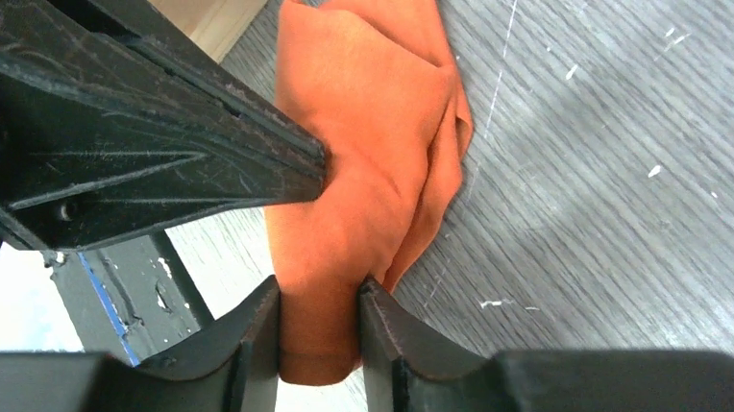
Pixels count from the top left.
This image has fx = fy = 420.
Question: What's the remaining forward stroke to the cloth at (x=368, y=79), in centimetres? Number only.
Answer: 3

Question: Check: the cloth lies to the left of the end effector?
Answer: no

